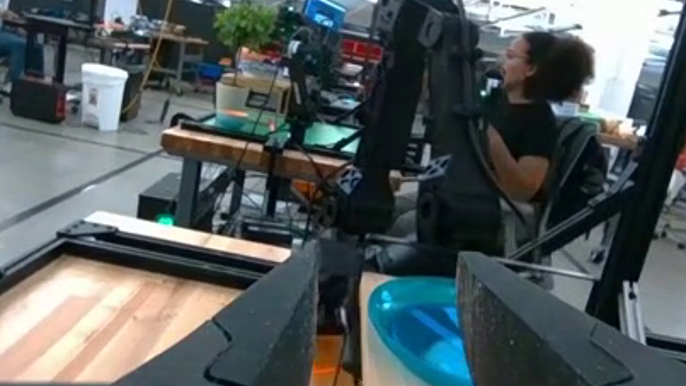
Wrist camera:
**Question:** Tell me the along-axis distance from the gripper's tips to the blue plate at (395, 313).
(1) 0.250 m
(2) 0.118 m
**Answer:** (1) 0.250 m

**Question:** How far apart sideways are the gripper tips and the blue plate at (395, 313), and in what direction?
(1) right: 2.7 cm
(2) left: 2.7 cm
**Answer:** (1) right: 2.7 cm

